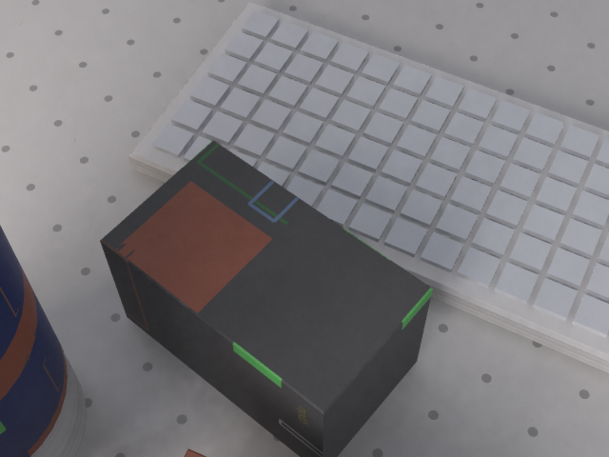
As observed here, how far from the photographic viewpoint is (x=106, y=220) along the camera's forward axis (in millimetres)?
479

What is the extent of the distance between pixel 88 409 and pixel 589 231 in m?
0.252

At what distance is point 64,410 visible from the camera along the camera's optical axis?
38.3 centimetres

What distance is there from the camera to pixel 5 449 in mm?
350

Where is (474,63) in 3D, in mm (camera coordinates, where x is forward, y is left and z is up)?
(537, -98, 96)

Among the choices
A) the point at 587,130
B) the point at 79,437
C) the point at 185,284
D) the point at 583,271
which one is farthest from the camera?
the point at 587,130

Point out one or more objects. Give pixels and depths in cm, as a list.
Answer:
- keyboard [413, 170]: 47.3 cm

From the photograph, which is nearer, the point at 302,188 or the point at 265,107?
the point at 302,188

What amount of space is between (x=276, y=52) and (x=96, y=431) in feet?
0.752

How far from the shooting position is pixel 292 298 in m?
0.373

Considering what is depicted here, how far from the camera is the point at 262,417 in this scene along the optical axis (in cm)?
40.6

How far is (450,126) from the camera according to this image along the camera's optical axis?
1.606 ft

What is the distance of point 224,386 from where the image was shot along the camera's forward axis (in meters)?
0.413

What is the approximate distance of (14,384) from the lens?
1.086ft

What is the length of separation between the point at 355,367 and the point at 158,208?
0.363 feet

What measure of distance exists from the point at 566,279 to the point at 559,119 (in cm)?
10.1

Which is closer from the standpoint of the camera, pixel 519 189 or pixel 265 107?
pixel 519 189

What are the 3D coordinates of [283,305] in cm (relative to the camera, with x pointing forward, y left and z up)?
(37.1, 0.9, -3.1)
